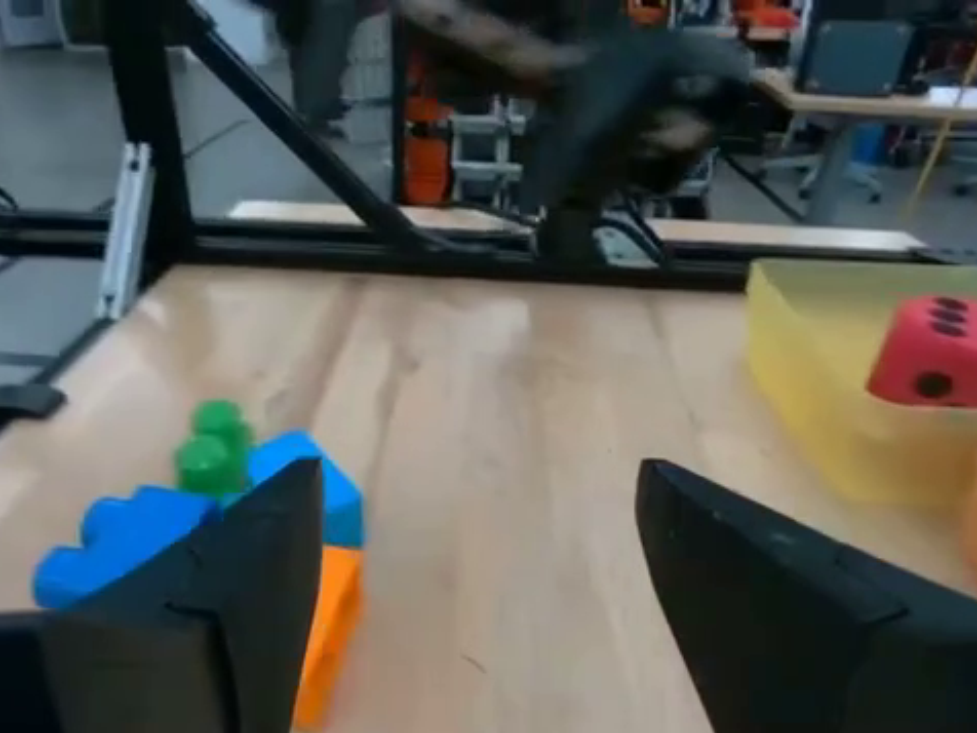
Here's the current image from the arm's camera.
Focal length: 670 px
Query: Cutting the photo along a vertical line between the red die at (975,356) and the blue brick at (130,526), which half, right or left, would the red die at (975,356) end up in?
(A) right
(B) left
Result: A
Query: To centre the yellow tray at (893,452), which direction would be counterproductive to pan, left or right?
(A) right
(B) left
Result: B
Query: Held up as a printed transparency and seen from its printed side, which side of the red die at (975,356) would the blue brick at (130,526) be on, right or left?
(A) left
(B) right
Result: A
